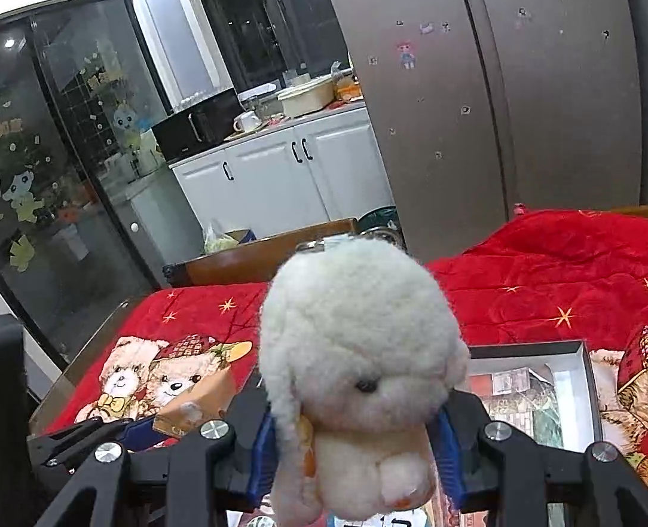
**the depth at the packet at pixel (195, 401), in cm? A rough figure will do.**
Its depth is about 19 cm.

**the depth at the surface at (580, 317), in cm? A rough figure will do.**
Its depth is about 29 cm.

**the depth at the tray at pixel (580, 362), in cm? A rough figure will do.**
Its depth is about 24 cm.

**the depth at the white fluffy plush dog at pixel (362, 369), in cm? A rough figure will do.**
Its depth is about 8 cm.

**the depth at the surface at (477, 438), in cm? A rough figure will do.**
Its depth is about 7 cm.

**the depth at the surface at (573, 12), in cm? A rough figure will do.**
Its depth is about 65 cm.

